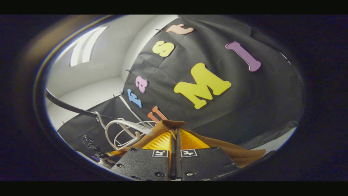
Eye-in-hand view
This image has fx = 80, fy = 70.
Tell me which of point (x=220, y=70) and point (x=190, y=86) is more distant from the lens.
point (x=190, y=86)
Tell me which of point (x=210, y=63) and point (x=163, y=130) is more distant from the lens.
point (x=210, y=63)
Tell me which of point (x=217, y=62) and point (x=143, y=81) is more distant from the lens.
point (x=143, y=81)
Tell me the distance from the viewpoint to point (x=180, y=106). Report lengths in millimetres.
736 mm
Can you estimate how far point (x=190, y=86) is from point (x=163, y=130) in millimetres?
489 mm
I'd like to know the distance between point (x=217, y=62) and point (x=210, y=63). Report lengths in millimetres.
47 mm
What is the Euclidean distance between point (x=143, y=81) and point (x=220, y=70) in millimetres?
713 mm
